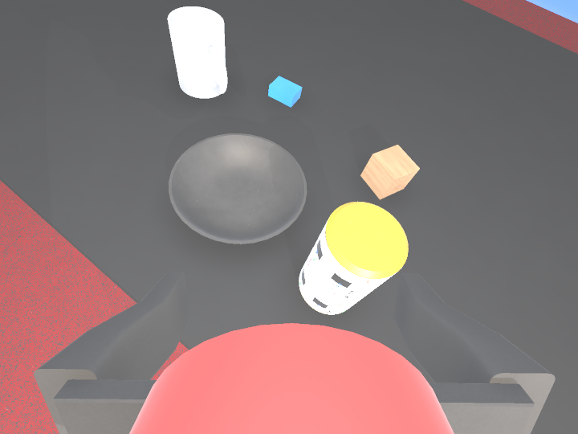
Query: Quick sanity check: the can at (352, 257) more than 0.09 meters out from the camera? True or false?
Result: True
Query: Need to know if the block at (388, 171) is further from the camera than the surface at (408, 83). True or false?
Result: False
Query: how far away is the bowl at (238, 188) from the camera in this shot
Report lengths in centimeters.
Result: 37.0 centimeters
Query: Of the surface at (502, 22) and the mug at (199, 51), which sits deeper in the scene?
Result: The surface at (502, 22)
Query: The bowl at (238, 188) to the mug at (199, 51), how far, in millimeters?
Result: 190 millimeters
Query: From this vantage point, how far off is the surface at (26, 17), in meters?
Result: 0.482 meters
